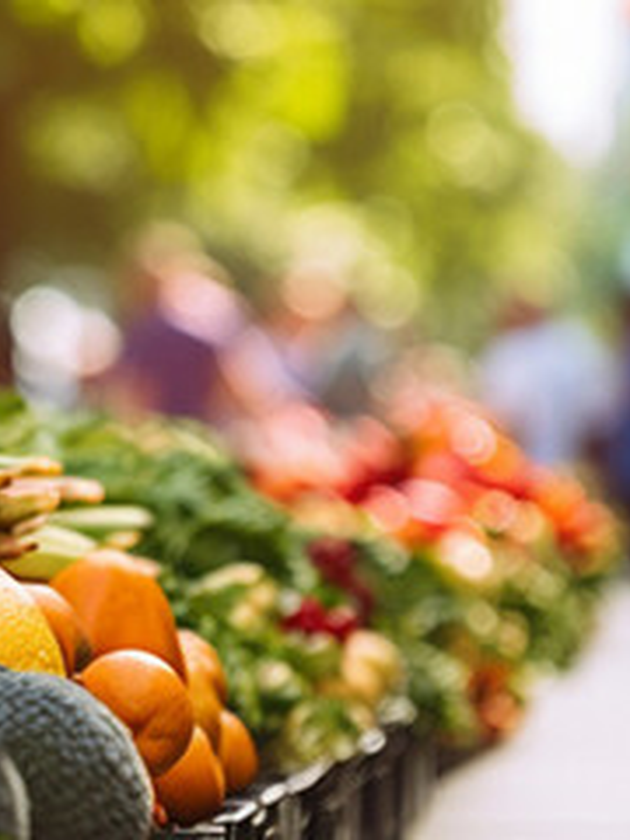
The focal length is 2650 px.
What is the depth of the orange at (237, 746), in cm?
453.5
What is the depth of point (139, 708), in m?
3.992
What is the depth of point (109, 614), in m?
4.453
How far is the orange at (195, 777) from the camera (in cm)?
403.9
